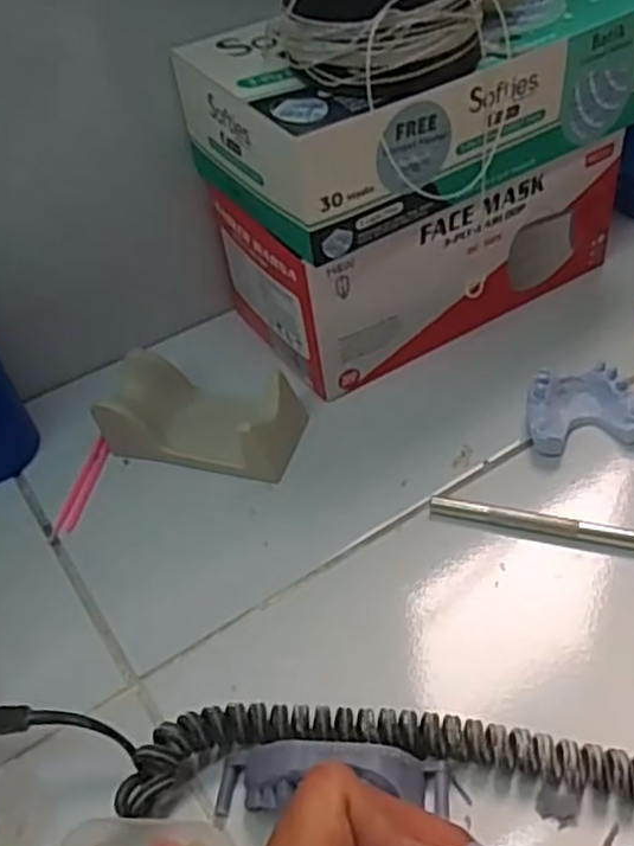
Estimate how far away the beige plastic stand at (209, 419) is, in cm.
40.1
